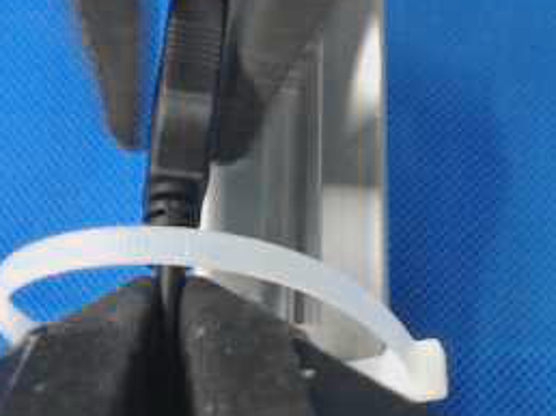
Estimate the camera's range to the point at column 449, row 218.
252 mm

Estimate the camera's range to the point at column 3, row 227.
248 mm

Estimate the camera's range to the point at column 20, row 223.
248 mm

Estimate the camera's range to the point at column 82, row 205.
251 mm

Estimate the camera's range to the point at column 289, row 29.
166 mm

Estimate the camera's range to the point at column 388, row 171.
256 mm

